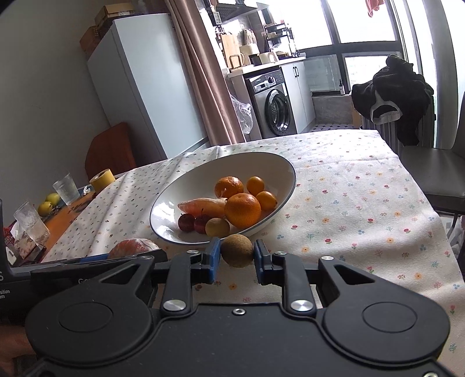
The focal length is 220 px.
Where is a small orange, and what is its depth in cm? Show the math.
Position in the image: (243, 210)
Edge pixels: (225, 216), (260, 205)
Apparent size = √((260 − 225)² + (216 − 205)²) = 37 px
Real size ≈ 4.1 cm
Distance = focal length × real size / apparent size = 220 × 4.1 / 37 = 24.4 cm
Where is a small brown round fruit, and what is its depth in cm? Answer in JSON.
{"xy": [236, 246], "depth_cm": 12.4}
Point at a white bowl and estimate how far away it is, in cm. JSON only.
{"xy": [272, 168], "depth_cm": 31.0}
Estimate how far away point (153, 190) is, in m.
0.447
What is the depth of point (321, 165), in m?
0.328
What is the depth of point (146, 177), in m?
0.536
